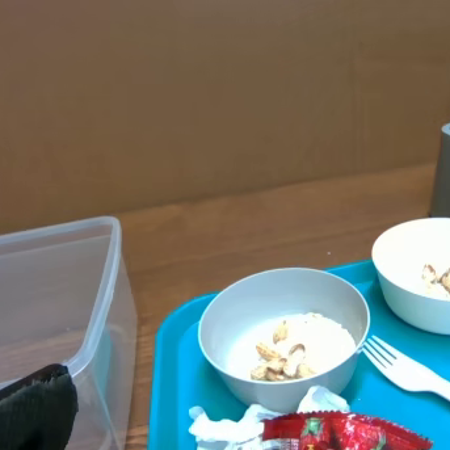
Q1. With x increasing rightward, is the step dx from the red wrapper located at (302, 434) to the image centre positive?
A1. no

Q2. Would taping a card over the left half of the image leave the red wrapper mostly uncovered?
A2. yes

